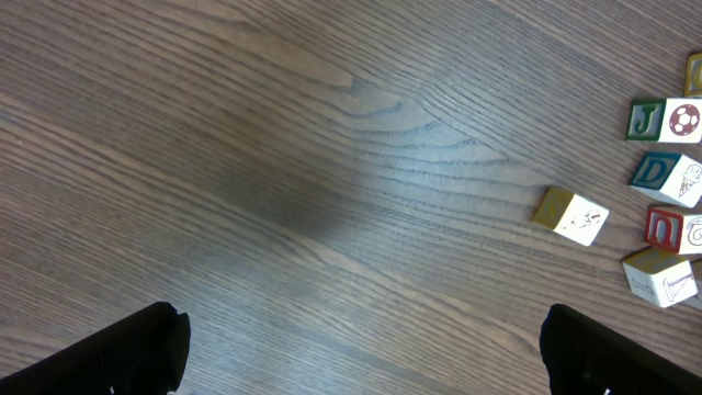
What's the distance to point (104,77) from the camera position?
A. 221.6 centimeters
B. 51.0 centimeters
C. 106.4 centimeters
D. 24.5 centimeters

D. 24.5 centimeters

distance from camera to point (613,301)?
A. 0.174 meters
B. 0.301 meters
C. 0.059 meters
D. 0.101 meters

B. 0.301 meters

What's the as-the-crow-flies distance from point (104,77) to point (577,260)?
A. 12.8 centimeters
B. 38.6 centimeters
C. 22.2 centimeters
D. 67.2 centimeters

B. 38.6 centimeters

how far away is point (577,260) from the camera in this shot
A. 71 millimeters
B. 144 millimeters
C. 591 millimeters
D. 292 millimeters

D. 292 millimeters

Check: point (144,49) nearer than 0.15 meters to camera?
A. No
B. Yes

A. No

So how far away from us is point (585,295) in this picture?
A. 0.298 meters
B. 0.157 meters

A. 0.298 meters

